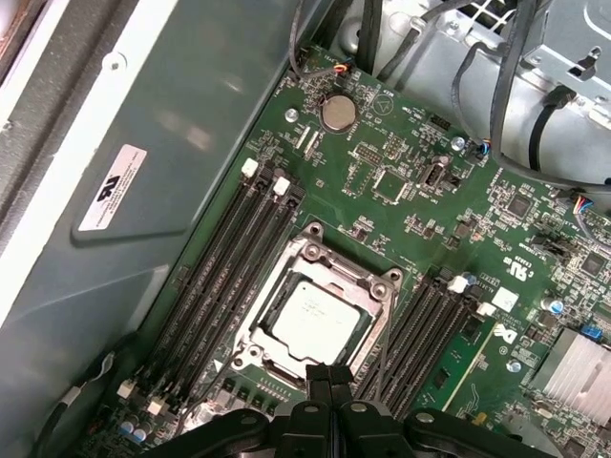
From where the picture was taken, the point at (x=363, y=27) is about 23.3 centimeters away.
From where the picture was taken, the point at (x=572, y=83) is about 15.2 centimeters away.
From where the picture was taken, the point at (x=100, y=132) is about 7.9 centimeters away.
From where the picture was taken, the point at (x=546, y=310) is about 22.9 centimeters away.
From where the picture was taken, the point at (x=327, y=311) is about 22.2 centimeters away.
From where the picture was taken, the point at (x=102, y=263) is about 14.2 centimeters away.
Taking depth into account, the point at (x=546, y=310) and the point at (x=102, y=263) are 24.4 centimeters apart.
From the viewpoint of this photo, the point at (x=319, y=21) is 23.1 centimeters away.
